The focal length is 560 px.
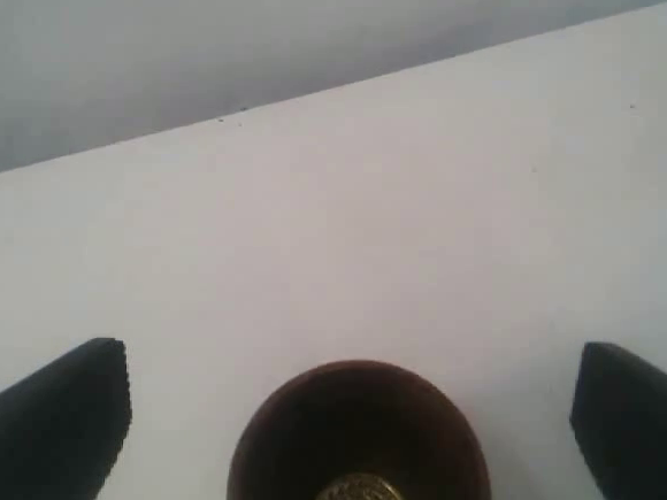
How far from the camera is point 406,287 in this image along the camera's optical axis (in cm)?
29.1

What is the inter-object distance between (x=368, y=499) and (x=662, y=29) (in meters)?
0.44

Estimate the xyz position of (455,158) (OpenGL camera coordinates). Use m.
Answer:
(0.078, 0.059, -0.357)

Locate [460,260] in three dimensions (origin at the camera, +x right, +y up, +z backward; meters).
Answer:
(0.068, -0.005, -0.301)

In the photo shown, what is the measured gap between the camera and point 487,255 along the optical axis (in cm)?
30.3

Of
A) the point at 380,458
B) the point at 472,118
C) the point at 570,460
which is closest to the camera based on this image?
the point at 380,458

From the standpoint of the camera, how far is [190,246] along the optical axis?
12.52 inches

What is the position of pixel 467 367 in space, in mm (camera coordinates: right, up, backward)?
(61, -53, -259)

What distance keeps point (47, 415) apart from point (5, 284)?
0.25m

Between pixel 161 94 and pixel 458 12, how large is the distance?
9.15 inches

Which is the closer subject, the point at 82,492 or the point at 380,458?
the point at 82,492

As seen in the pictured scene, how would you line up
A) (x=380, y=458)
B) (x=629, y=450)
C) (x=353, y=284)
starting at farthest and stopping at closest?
(x=353, y=284) → (x=380, y=458) → (x=629, y=450)

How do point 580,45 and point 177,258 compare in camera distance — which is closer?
point 177,258

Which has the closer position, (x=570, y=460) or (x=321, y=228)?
(x=570, y=460)

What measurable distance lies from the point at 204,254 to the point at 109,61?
0.500ft

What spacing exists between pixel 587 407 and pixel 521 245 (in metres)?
0.20

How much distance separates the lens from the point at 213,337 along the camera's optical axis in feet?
0.91

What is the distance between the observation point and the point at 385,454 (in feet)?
0.62

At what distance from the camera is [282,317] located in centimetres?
28.3

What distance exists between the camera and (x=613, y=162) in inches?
13.59

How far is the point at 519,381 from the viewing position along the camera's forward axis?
25.5 centimetres

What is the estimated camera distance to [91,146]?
1.316 ft

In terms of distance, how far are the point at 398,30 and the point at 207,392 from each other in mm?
302
